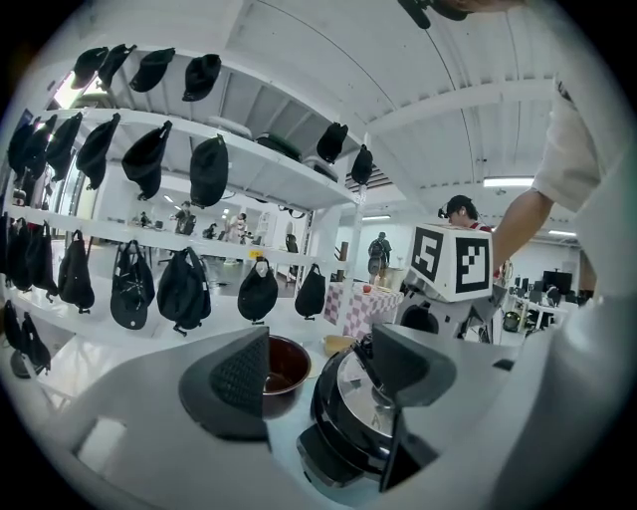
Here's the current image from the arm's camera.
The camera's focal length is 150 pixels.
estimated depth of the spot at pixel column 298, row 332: 74.9cm
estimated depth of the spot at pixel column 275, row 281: 57.9cm
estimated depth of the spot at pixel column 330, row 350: 53.7cm
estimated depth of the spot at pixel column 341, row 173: 126.3cm
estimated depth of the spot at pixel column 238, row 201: 459.0cm
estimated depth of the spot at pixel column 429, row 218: 367.4cm
